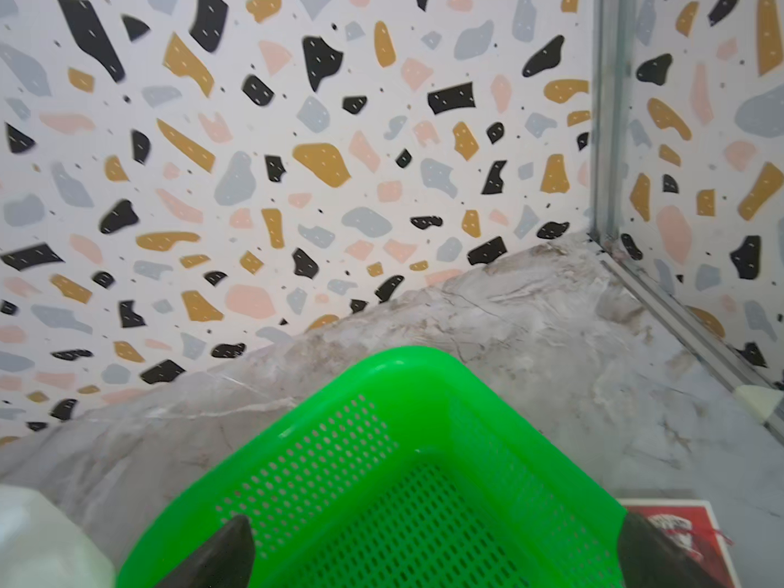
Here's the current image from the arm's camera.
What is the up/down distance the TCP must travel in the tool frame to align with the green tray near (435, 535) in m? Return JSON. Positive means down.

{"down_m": 0.182}

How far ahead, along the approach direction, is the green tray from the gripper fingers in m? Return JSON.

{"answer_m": 0.126}

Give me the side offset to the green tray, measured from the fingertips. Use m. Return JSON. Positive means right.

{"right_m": 0.001}

